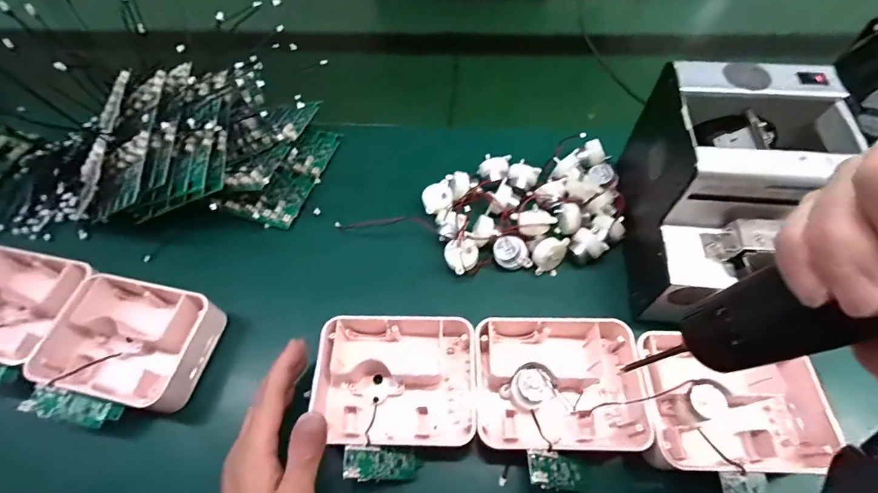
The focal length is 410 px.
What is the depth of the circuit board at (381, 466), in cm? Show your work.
Edges: (342, 463), (421, 465)
Actual size ~ 5.9 cm
Size in the image = sqrt((421 - 342)**2 + (465 - 463)**2) = 79 px
Distance = focal length * actual size / size in the image = 410 * 5.9 / 79 = 30.6 cm
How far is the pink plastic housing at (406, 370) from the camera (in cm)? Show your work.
Edges: (312, 381), (475, 381)
Actual size ~ 13.6 cm
Size in the image = 475 - 312 = 163 px
Distance = focal length * actual size / size in the image = 410 * 13.6 / 163 = 34.2 cm
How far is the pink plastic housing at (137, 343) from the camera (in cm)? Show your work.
Edges: (23, 371), (226, 316)
Actual size ~ 19.2 cm
Size in the image = sqrt((226 - 23)**2 + (371 - 316)**2) = 210 px
Distance = focal length * actual size / size in the image = 410 * 19.2 / 210 = 37.5 cm
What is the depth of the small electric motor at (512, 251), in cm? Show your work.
Edges: (492, 252), (528, 252)
Actual size ~ 3.6 cm
Size in the image = 528 - 492 = 36 px
Distance = focal length * actual size / size in the image = 410 * 3.6 / 36 = 41.0 cm
